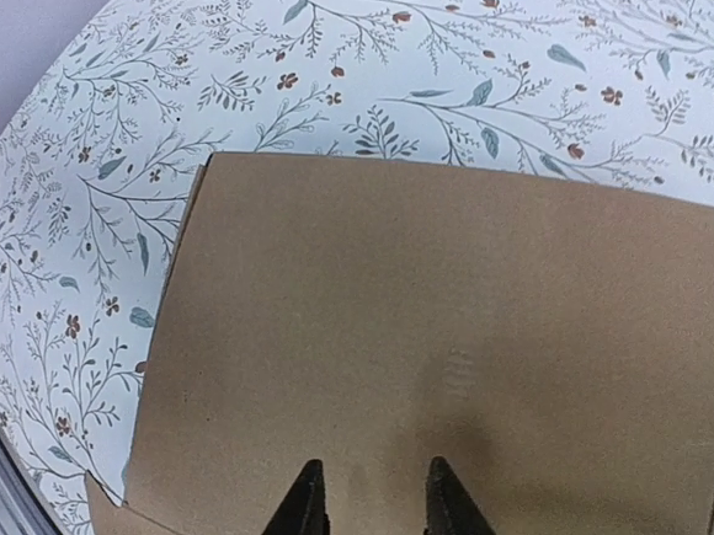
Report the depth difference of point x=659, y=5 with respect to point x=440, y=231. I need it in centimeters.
~8.4 centimeters.
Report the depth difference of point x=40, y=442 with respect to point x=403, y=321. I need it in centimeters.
~9.0 centimeters.
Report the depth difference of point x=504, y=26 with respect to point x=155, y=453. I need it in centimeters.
~11.1 centimeters.
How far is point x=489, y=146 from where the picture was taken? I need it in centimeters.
~24.1 centimeters.
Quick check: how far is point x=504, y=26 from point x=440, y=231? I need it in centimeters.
~21.3 centimeters.
